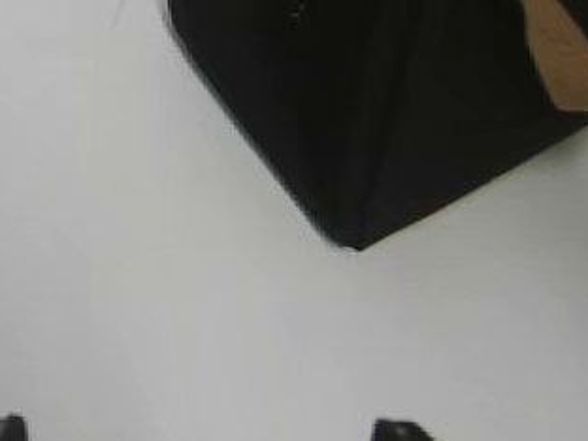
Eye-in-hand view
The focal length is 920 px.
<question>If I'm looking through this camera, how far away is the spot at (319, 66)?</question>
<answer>361 mm</answer>
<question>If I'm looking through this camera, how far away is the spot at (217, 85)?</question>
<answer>426 mm</answer>
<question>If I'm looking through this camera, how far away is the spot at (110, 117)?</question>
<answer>422 mm</answer>
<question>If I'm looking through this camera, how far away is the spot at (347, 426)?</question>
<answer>376 mm</answer>
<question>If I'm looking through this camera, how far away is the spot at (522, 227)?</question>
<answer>426 mm</answer>
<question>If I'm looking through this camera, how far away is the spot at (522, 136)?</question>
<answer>410 mm</answer>
